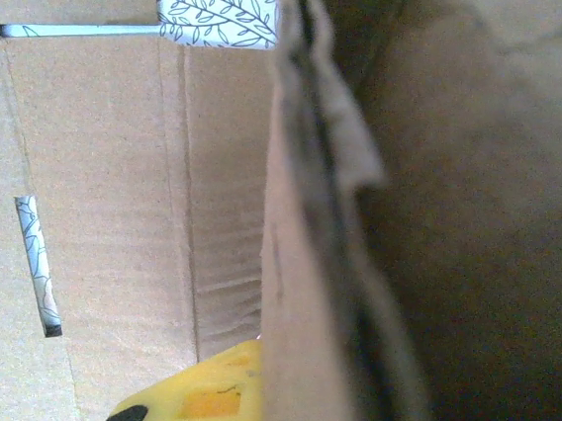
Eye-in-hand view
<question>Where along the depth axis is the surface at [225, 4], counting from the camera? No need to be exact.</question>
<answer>Around 13 cm</answer>
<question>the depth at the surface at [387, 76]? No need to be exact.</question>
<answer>Around 13 cm</answer>
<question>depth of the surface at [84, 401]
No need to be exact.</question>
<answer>Around 17 cm</answer>
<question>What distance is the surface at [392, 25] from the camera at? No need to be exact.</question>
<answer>Around 13 cm</answer>
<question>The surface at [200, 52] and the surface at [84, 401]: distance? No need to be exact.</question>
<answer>Around 16 cm</answer>
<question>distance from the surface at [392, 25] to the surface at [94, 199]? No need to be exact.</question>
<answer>Around 12 cm</answer>
